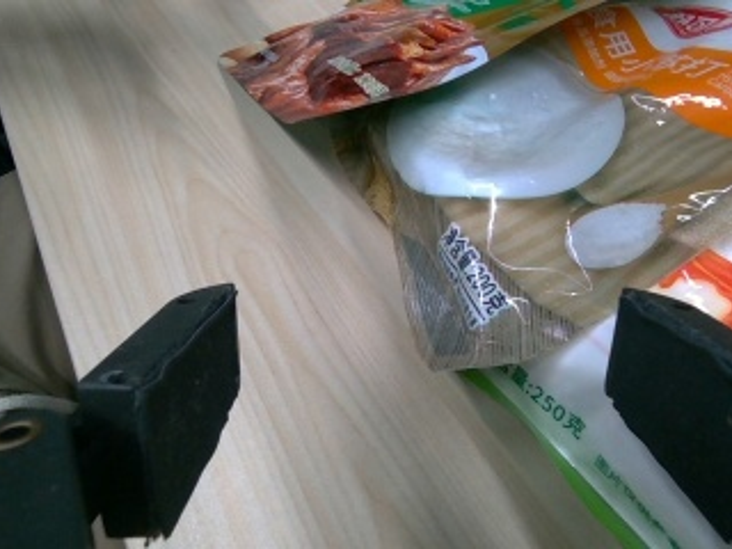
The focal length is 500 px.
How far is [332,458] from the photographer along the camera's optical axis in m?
0.151

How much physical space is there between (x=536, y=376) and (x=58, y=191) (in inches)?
8.75

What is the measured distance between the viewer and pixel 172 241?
0.677 feet

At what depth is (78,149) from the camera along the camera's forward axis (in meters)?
0.247

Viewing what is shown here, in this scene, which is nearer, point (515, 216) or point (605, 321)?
point (605, 321)

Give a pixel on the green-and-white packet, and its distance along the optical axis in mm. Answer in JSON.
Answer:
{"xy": [598, 422], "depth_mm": 120}

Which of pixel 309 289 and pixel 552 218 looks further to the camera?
pixel 309 289

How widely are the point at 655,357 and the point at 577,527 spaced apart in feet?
0.254

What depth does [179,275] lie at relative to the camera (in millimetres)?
196

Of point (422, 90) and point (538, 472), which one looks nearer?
point (538, 472)

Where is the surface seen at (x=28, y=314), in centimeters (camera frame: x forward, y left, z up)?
(29.9, 20.1, -2.4)

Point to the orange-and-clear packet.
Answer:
[529, 207]

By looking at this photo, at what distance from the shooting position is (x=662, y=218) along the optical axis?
5.25 inches

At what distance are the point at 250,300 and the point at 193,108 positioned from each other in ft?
0.418

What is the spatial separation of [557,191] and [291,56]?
0.148 meters

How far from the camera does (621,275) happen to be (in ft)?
0.424

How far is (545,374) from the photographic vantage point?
0.131 m

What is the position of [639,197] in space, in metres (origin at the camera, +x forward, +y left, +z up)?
(0.142, -0.079, 0.022)

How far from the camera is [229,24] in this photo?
302mm
